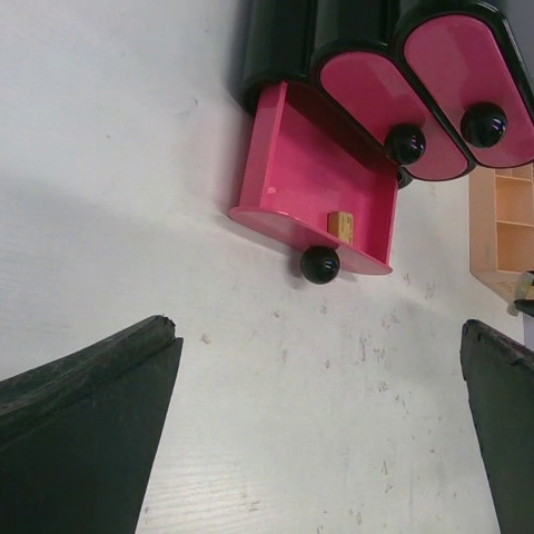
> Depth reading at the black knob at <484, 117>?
12.3 inches
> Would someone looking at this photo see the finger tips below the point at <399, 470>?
no
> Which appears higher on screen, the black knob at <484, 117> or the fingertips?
the black knob at <484, 117>
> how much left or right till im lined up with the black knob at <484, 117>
4.0 inches to the right
